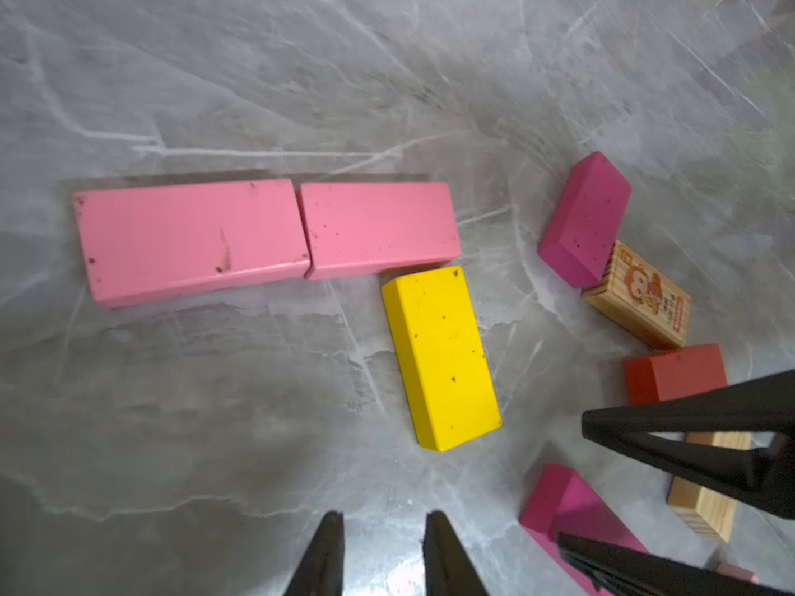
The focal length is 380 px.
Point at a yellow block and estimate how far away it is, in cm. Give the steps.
Position in the image: (441, 357)
Edge pixels: (400, 369), (483, 349)
Apparent size = √((483 − 400)² + (369 − 349)²) = 85 px
Physical size ≈ 3.3 cm
Depth = focal length × physical size / apparent size = 380 × 3.3 / 85 = 14.8 cm
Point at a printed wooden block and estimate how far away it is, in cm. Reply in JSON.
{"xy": [638, 292], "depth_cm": 18.7}
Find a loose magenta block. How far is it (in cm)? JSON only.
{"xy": [582, 223], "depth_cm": 17.8}
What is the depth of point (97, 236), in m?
0.102
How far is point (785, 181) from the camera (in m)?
0.303
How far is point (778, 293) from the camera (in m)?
0.271
